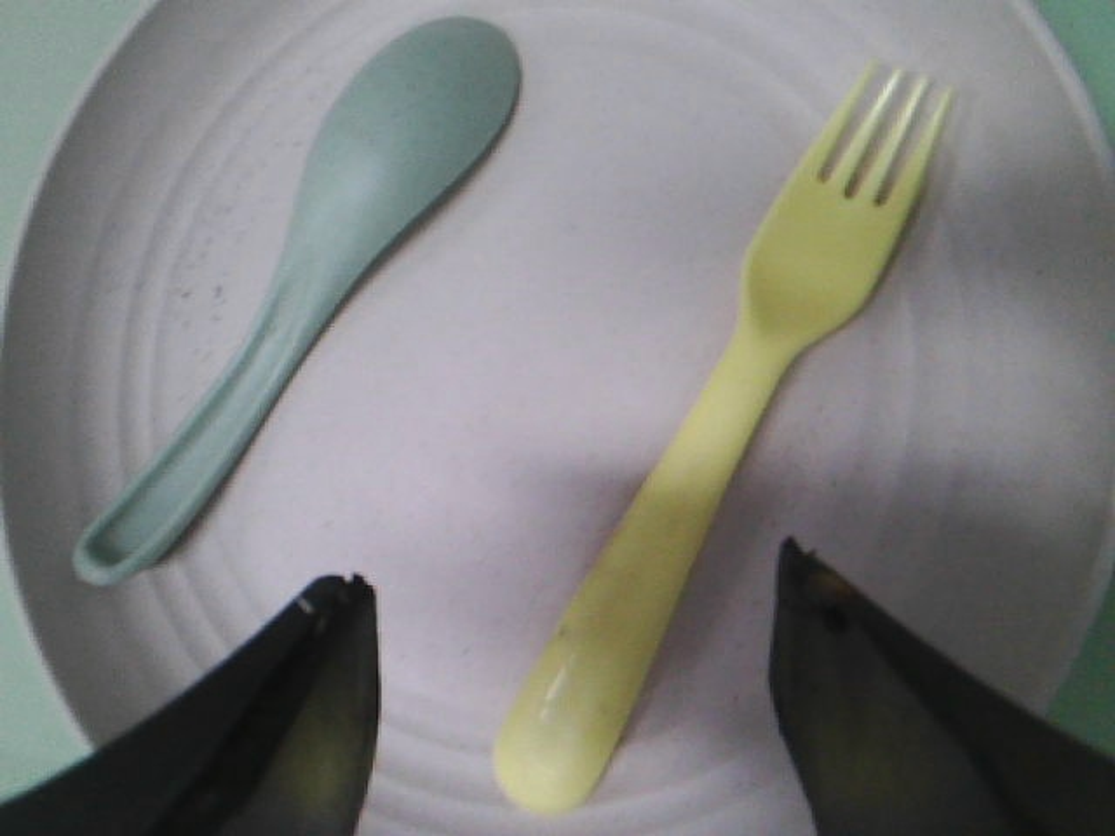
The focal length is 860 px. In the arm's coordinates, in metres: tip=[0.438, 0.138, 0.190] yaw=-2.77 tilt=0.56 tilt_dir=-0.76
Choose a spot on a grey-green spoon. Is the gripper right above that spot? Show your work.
Grey-green spoon: pixel (420, 114)
Where the gripper would land: (642, 599)
Error right in the image ≈ -0.042 m
Error up in the image ≈ 0.102 m
Image right, in the arm's axes = (cos(yaw), sin(yaw)) = (cos(-2.77), sin(-2.77)) = (-0.932, -0.363)
Image up, in the arm's axes = (-sin(yaw), cos(yaw)) = (0.363, -0.932)
Move = error right · image right + error up · image up = -0.042 · (-0.932, -0.363) + 0.102 · (0.363, -0.932) = (0.076, -0.080) m
Target = tip + move = (0.438, 0.138) + (0.076, -0.080) = (0.514, 0.058) m
Length of the move = √(0.076² + (-0.080)²) = 0.110 m
Lined up (within 0.02 m)? 0.110 ≥ 0.02, so no
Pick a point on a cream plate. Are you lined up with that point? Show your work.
Cream plate: pixel (455, 451)
Where the gripper would land: (642, 599)
Error right in the image ≈ -0.042 m
Error up in the image ≈ 0.031 m
Image right, in the arm's axes = (cos(yaw), sin(yaw)) = (cos(-2.77), sin(-2.77)) = (-0.932, -0.363)
Image up, in the arm's axes = (-sin(yaw), cos(yaw)) = (0.363, -0.932)
Move = error right · image right + error up · image up = -0.042 · (-0.932, -0.363) + 0.031 · (0.363, -0.932) = (0.050, -0.014) m
Target = tip + move = (0.438, 0.138) + (0.050, -0.014) = (0.488, 0.124) m
Length of the move = √(0.050² + (-0.014)²) = 0.052 m
Lined up (within 0.02 m)? 0.052 ≥ 0.02, so no
